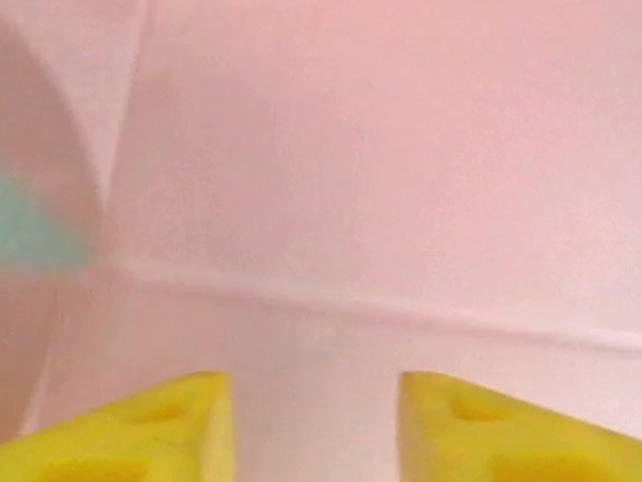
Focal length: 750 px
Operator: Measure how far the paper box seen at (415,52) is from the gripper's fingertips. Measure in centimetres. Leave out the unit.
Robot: 7.9
